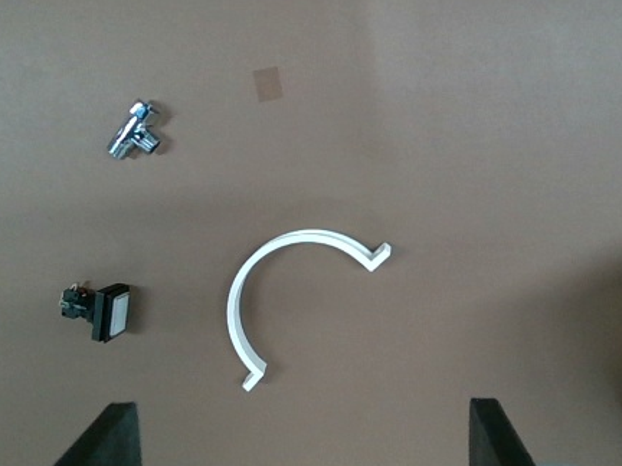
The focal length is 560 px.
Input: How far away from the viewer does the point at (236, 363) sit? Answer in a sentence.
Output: The distance from the camera to the point at (236, 363) comes out to 57.4 centimeters.
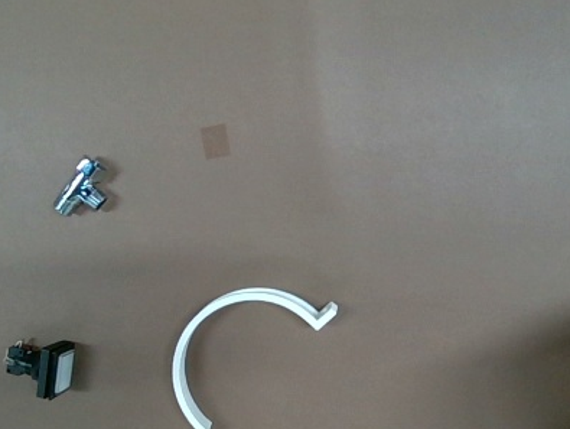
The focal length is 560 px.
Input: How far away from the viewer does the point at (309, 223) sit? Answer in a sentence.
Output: The distance from the camera to the point at (309, 223) comes out to 53.2 centimeters.
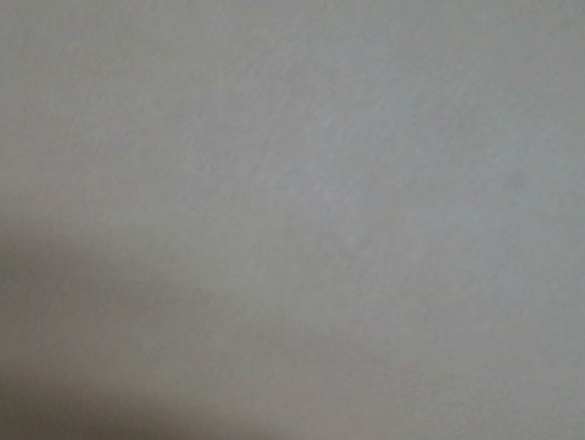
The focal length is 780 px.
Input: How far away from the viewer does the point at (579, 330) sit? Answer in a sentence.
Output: The distance from the camera to the point at (579, 330) comes out to 37.0 centimeters.
